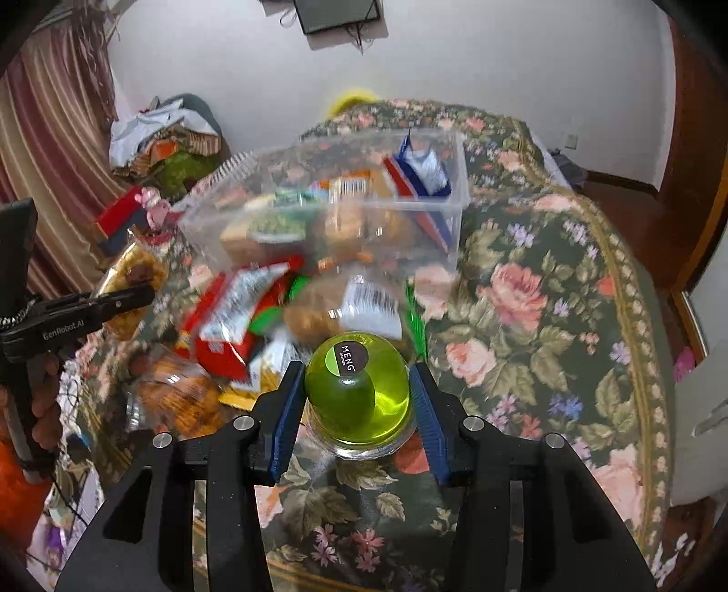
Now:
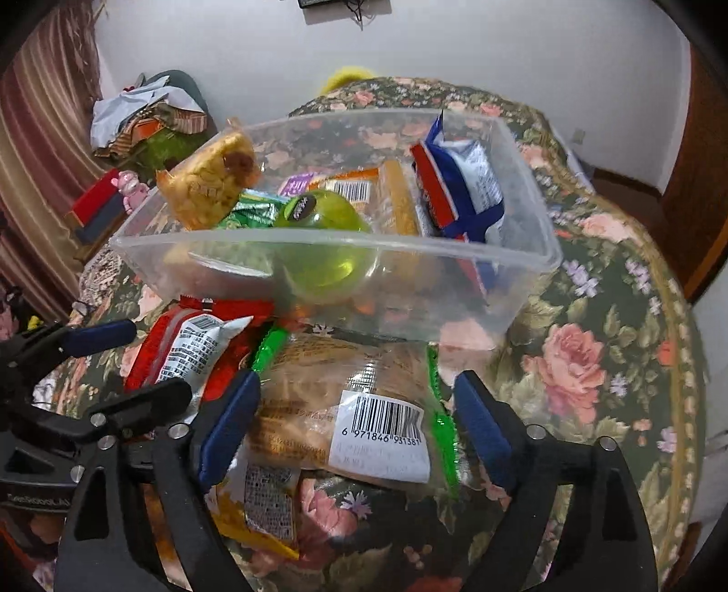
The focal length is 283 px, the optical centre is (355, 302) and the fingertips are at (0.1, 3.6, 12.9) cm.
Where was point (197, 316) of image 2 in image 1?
[246, 273]
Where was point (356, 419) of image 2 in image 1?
[356, 298]
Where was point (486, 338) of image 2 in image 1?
[446, 274]
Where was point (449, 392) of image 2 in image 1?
[422, 309]
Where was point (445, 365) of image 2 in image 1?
[419, 292]
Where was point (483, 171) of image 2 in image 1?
[432, 167]
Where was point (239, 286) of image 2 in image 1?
[278, 251]
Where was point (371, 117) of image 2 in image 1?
[372, 139]
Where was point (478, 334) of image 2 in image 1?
[442, 272]
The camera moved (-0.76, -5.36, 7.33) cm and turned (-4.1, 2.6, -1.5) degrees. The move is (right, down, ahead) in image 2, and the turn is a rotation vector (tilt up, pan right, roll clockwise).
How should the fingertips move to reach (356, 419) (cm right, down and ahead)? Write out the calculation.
In image 1: (356, 298)
Lens distortion: small
Corrected for the turn = (356, 298) rotated by (4.1, -2.6, 1.5) degrees = (343, 278)
Shift in y = 278 − 419 = -141 px
Pixels from centre = 278 − 302 = -24 px
Depth = (focal length × move down − pixels from centre × move ahead) ÷ shift = (283 × (-5.36) − (-24) × 7.33) ÷ (-141) = (-1516.88 − (-175.92)) ÷ (-141) = -1340.96 ÷ (-141) = 9.5 cm
Right of the camera ≈ 0.0 cm
Down from the camera ≈ 4.2 cm
From the fingertips = (right, down, depth) − fingertips = (0.0, 4.2, 9.5) − (0.1, 3.6, 12.9) = (-0.1, 0.6, -3.4) cm
Between the fingers? maybe
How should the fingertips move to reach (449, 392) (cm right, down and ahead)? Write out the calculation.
In image 1: (422, 309)
Lens distortion: small
Corrected for the turn = (422, 309) rotated by (4.1, -2.6, 1.5) degrees = (409, 290)
Shift in y = 290 − 392 = -102 px
Pixels from centre = 290 − 302 = -12 px
Depth = (focal length × move down − pixels from centre × move ahead) ÷ shift = (283 × (-5.36) − (-12) × 7.33) ÷ (-102) = (-1516.88 − (-87.96)) ÷ (-102) = -1428.92 ÷ (-102) = 14.0 cm
Right of the camera ≈ 5.0 cm
Down from the camera ≈ 4.8 cm
From the fingertips = (right, down, depth) − fingertips = (5.0, 4.8, 14.0) − (0.1, 3.6, 12.9) = (4.9, 1.2, 1.1) cm
Between the fingers? maybe
